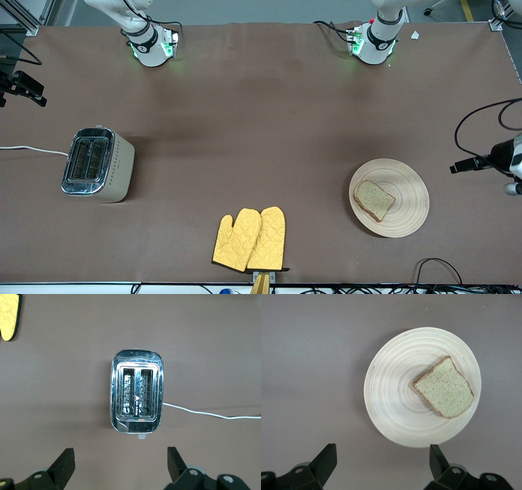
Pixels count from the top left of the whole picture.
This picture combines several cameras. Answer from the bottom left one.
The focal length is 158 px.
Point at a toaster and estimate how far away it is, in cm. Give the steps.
Location: (136, 392)
Edges: (136, 349), (136, 433)
Apparent size = 433 - 349 = 84 px
Actual size ~ 24.4 cm
Depth = focal length * actual size / apparent size = 158 * 24.4 / 84 = 45.9 cm
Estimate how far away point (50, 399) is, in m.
0.620
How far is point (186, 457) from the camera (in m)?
0.671
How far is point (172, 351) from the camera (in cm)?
63.6
